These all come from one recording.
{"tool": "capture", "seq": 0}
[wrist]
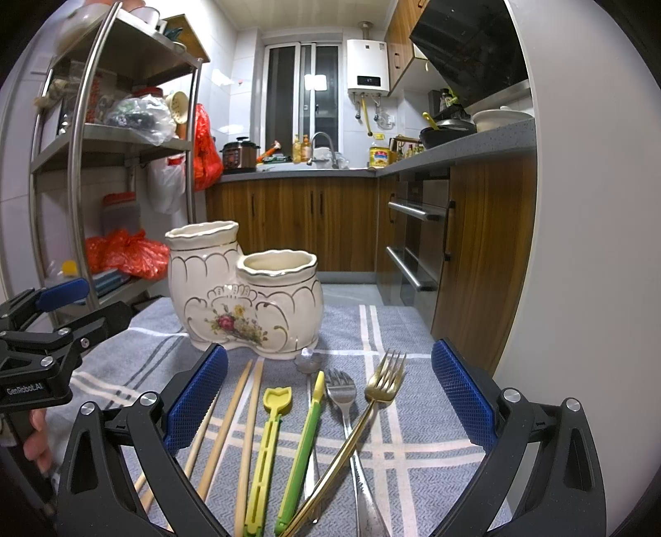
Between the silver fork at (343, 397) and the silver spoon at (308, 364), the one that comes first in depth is the silver fork.
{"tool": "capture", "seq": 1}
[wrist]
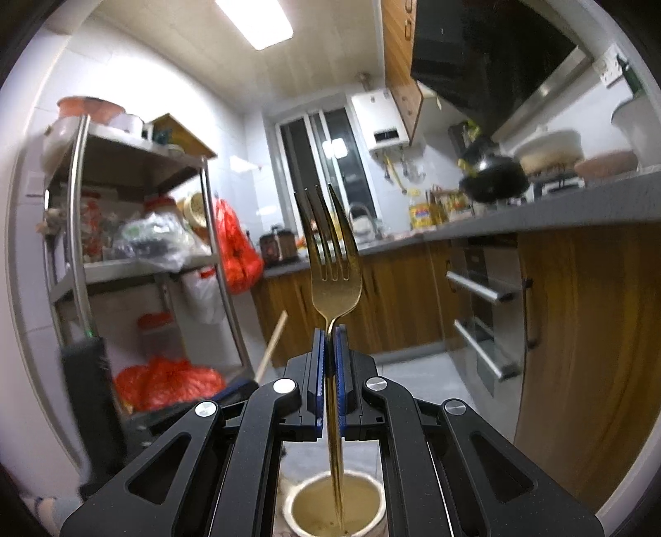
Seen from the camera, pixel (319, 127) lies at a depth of two hundred sixteen centimetres.
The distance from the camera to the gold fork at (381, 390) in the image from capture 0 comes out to twenty centimetres.
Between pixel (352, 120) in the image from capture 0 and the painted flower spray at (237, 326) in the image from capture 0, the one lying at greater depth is pixel (352, 120) in the image from capture 0.
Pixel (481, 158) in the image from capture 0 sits thirty-nine centimetres from the camera.
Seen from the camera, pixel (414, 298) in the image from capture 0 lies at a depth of eighty-seven centimetres.
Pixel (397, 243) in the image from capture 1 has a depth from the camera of one hundred forty-seven centimetres.
